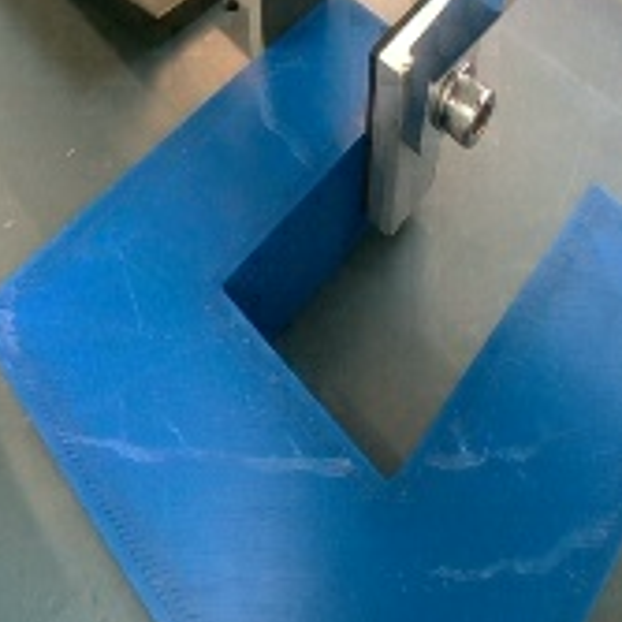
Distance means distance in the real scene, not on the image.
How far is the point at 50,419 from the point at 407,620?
6.8 centimetres

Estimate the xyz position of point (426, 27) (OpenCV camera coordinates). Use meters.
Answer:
(0.024, -0.044, 0.119)

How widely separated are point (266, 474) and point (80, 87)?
11.5 cm

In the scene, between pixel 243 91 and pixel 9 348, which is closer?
pixel 9 348

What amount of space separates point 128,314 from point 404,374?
6.1 cm

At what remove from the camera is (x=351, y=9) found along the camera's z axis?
15.1cm

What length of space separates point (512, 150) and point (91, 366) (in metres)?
0.117

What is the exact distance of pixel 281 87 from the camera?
13.9cm

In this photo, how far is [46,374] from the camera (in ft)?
0.361

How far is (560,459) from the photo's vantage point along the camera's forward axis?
102 mm

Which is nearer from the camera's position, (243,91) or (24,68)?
(243,91)

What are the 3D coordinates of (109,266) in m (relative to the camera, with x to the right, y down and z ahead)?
(-0.041, -0.007, 0.119)

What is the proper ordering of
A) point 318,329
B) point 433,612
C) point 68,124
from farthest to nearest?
point 68,124, point 318,329, point 433,612

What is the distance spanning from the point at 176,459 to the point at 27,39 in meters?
0.129

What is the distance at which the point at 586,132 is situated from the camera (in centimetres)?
16.3

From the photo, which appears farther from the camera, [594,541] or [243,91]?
[243,91]

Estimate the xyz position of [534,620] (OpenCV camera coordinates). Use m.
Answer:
(0.035, 0.036, 0.092)

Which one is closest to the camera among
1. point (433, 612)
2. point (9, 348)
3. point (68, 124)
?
point (433, 612)

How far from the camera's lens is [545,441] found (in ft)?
0.339

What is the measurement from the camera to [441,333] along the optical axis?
13.7 centimetres

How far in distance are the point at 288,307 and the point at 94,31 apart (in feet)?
0.324

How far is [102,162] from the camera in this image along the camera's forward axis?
0.516ft

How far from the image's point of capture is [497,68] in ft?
0.565
